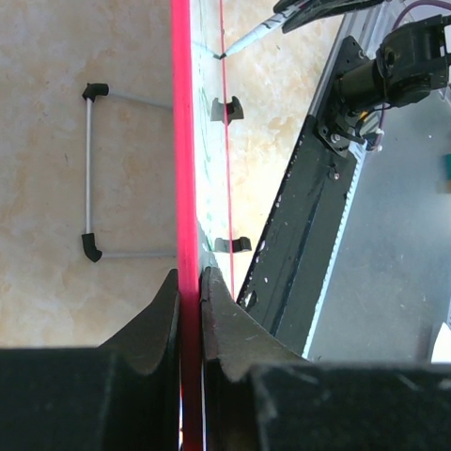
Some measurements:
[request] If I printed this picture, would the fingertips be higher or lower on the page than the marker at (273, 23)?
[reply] Lower.
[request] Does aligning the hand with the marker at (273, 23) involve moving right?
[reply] Yes.
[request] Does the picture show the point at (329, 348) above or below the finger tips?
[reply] Below.
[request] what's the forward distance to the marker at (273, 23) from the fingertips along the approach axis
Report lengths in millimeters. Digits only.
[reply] 250
